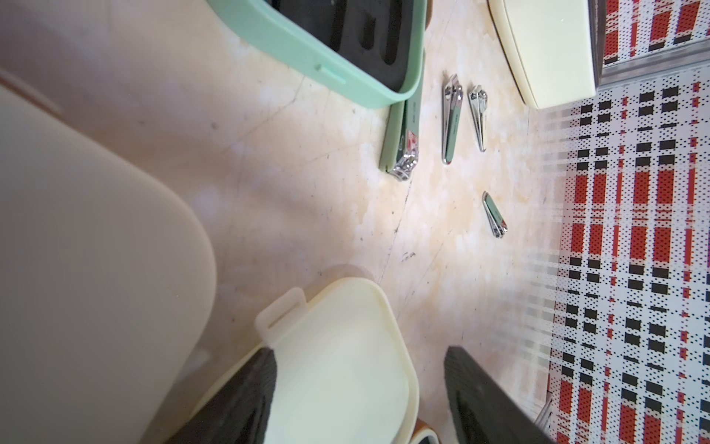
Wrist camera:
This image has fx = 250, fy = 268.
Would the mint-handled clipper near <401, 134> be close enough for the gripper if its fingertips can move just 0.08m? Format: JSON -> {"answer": false}
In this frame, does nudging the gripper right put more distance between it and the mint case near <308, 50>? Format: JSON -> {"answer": true}
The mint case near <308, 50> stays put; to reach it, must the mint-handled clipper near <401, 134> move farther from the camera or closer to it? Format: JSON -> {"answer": "closer"}
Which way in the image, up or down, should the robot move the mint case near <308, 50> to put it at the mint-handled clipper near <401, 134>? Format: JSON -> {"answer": "down"}
